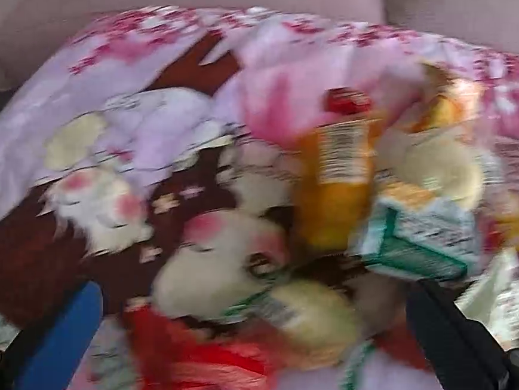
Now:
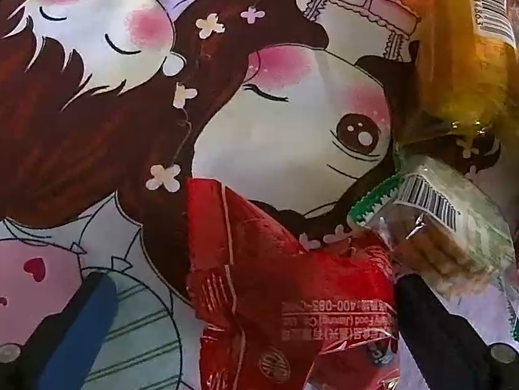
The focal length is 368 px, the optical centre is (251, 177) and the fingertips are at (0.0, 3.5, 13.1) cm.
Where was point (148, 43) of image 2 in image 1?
[129, 219]
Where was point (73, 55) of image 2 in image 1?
[84, 229]
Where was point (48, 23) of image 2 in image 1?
[67, 206]
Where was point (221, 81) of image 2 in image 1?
[173, 241]
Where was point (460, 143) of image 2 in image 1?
[341, 259]
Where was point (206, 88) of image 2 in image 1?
[166, 247]
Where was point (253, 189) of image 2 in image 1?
[187, 309]
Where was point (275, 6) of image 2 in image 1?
[205, 183]
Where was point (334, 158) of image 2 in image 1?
[244, 285]
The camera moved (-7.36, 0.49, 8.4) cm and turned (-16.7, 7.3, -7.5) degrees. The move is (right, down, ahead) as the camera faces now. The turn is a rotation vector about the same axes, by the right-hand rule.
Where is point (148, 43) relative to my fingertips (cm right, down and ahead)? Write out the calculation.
Match in image 1: (129, 219)
Lens distortion: noticeable, but triangulation still works here
Without the rotation = (129, 219) rotated by (16.7, -7.3, 7.5) degrees = (74, 89)
Disparity in x = 74 - 148 = -74 px
Pixels from centre = 74 - 251 = -177 px
Depth = (focal length * move right - pixels from centre * move ahead) / disparity = (368 * (-7.36) - (-177) * 8.4) / (-74) = (-2708.48 - (-1486.8)) / (-74) = -1221.68 / (-74) = 16.5 cm
Right of the camera ≈ -5.0 cm
Down from the camera ≈ -6.5 cm
From the fingertips = (right, down, depth) - fingertips = (-5.0, -6.5, 16.5) - (0.0, 3.5, 13.1) = (-5.0, -10.0, 3.4) cm
Is that point where the fingertips would close? no
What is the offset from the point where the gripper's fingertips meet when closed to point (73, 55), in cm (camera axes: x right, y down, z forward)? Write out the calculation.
Match in image 1: (84, 229)
Lens distortion: noticeable, but triangulation still works here
Without the rotation = (84, 229) rotated by (16.7, -7.3, 7.5) degrees = (23, 93)
Disparity in x = 23 - 73 = -50 px
Pixels from centre = 23 - 251 = -228 px
Depth = (focal length * move right - pixels from centre * move ahead) / disparity = (368 * (-7.36) - (-228) * 8.4) / (-50) = (-2708.48 - (-1915.2)) / (-50) = -793.28 / (-50) = 15.9 cm
Right of the camera ≈ -8.8 cm
Down from the camera ≈ -5.9 cm
From the fingertips = (right, down, depth) - fingertips = (-8.8, -5.9, 15.9) - (0.0, 3.5, 13.1) = (-8.8, -9.4, 2.8) cm
Is that point where the fingertips would close? no
